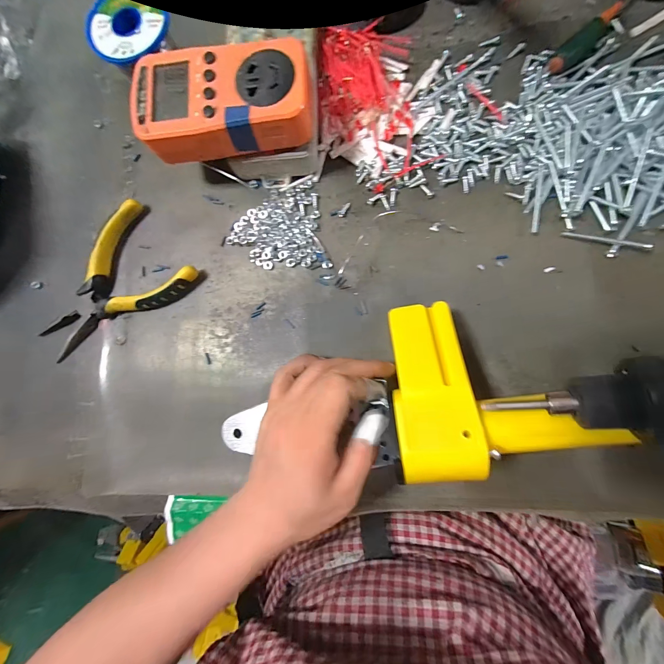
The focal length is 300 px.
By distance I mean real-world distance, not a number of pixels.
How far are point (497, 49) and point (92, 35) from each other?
0.327 metres

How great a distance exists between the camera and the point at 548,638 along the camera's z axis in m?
0.211

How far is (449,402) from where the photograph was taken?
18.3 cm

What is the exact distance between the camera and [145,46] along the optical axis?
0.228m

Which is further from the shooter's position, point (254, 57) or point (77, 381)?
point (77, 381)

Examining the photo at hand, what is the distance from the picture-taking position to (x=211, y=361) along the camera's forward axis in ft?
0.842

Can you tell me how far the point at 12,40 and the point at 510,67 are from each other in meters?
0.485

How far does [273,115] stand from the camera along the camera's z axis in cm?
20.4

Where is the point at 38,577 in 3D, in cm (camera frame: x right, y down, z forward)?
(-102.5, 85.6, 104.8)

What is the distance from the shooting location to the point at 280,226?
0.260 m

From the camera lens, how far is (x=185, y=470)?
0.817ft

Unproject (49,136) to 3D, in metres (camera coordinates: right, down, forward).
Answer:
(-0.283, -0.196, 0.301)

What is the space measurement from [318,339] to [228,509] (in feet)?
0.452

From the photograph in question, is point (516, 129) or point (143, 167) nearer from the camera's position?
point (516, 129)

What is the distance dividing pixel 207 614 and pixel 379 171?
1.100ft

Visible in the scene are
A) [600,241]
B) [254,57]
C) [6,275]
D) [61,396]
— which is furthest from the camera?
[6,275]

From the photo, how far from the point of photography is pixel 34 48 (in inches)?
12.35

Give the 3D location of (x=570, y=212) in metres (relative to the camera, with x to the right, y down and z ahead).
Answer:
(0.184, -0.092, 0.232)

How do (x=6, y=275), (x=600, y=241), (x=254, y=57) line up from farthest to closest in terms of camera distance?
(x=6, y=275) → (x=600, y=241) → (x=254, y=57)

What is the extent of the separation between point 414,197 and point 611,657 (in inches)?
54.87

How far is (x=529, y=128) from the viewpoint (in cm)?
24.5

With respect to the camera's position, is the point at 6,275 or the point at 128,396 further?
the point at 6,275

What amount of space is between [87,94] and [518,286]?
44.0cm
